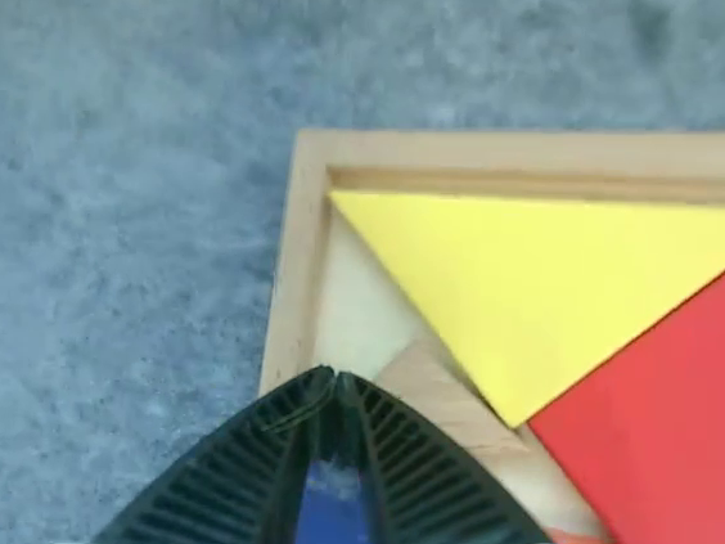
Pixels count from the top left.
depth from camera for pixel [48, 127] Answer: Around 7.2 inches.
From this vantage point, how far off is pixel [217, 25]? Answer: Around 6.7 inches.
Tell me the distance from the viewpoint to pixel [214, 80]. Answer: Around 6.6 inches.
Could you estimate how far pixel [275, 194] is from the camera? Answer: Around 6.1 inches.
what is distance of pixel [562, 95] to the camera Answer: Around 5.3 inches.
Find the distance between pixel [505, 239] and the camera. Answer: Around 5.0 inches.
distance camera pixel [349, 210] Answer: Around 5.4 inches.
